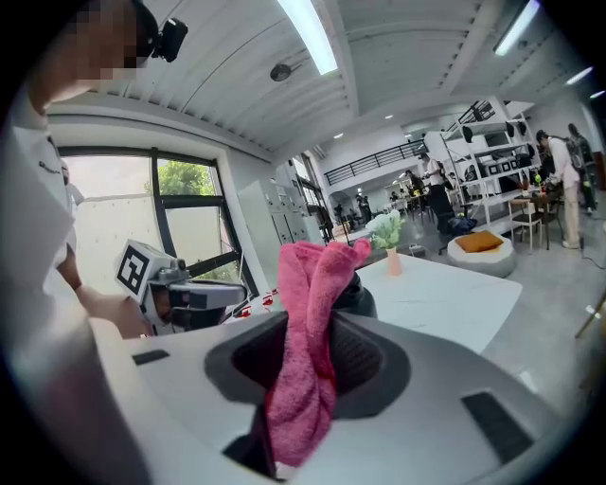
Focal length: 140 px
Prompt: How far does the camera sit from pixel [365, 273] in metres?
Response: The depth is 0.75 m.

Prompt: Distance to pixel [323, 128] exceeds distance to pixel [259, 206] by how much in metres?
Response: 0.53 m farther.

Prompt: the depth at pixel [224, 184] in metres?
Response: 1.84 m.

